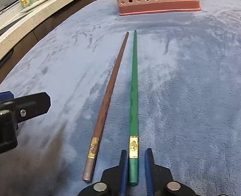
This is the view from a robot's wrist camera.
Can you tell me which is farther away, the spot at pixel (160, 2) or the cloth at (228, 95)? Tell me briefly.
It's the spot at pixel (160, 2).
i need the depth for the spot at pixel (169, 119)
Report lengths in mm. Tell me briefly.
It's 137 mm away.
What's the distance to the spot at pixel (95, 124) from the camera position in mm? Tell me briefly.
I'd say 156 mm.
